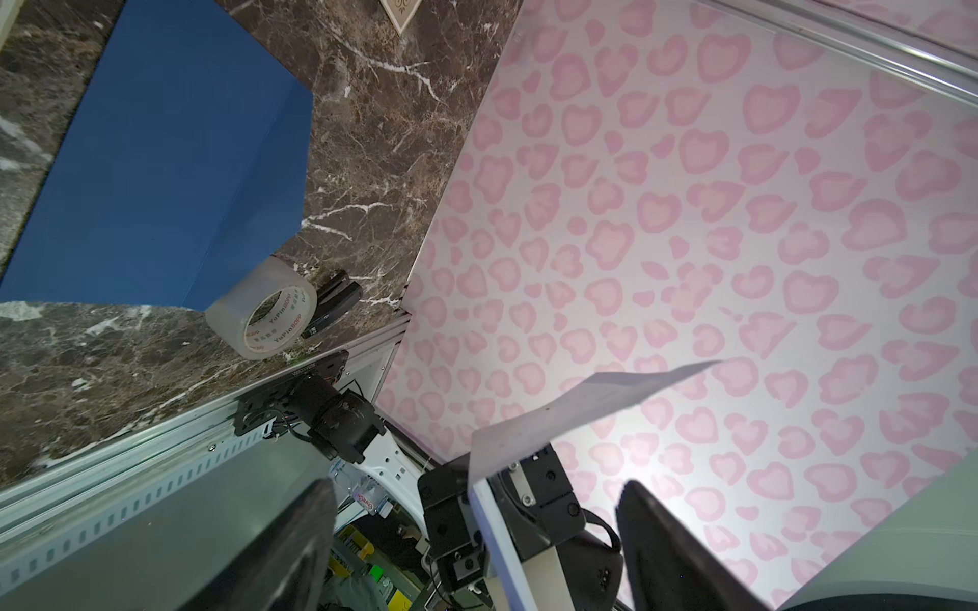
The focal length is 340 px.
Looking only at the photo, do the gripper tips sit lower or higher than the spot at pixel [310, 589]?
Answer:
higher
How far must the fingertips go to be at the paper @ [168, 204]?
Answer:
~316 mm
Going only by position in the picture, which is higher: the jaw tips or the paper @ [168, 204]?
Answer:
the paper @ [168, 204]
